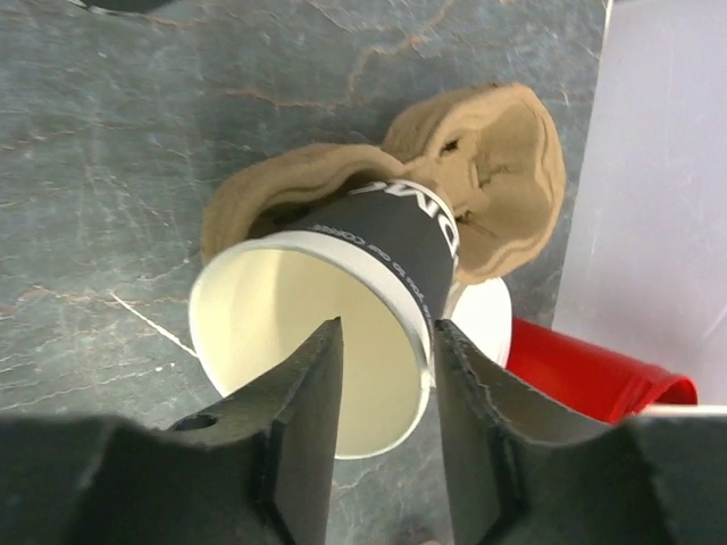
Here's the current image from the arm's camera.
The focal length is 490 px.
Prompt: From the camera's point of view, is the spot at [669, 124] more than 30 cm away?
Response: Yep.

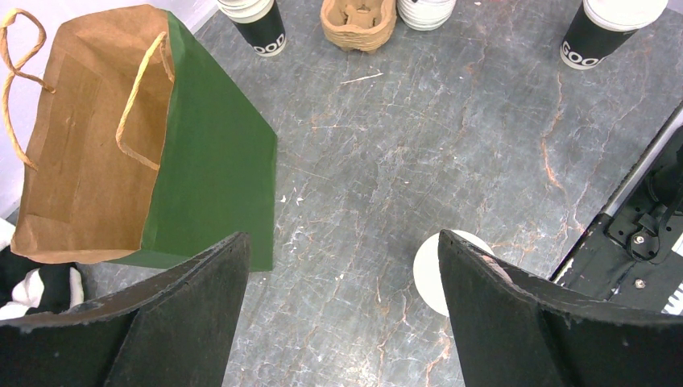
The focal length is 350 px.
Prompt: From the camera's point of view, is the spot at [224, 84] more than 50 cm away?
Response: Nope.

